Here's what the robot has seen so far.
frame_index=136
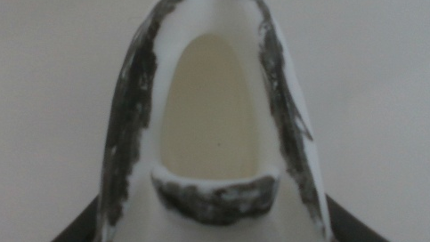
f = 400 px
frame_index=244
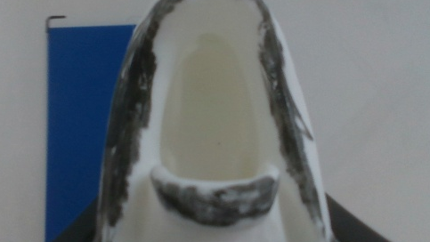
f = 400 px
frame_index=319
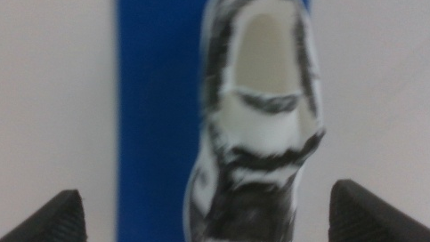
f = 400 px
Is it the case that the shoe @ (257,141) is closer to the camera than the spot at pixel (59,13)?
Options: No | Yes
Yes
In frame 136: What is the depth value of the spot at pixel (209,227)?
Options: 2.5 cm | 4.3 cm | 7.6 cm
7.6 cm
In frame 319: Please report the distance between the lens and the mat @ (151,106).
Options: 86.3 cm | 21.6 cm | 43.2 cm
21.6 cm
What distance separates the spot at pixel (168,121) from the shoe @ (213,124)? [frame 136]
1.5 cm.
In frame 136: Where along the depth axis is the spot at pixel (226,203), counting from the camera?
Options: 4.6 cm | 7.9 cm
7.9 cm
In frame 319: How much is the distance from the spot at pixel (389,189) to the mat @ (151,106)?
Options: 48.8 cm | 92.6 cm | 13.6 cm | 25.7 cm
13.6 cm
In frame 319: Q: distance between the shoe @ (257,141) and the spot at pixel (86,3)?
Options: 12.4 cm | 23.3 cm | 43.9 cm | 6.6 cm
12.4 cm
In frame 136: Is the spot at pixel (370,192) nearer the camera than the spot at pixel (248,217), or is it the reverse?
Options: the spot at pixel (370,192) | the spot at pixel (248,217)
the spot at pixel (248,217)
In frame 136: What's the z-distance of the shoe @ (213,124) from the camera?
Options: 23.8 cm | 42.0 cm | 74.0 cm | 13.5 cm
13.5 cm
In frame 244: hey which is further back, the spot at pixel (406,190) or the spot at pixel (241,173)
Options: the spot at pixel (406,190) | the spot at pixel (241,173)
the spot at pixel (406,190)
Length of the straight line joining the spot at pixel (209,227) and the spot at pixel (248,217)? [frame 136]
0.8 cm.
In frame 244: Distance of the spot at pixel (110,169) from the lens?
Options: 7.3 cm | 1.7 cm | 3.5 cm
7.3 cm
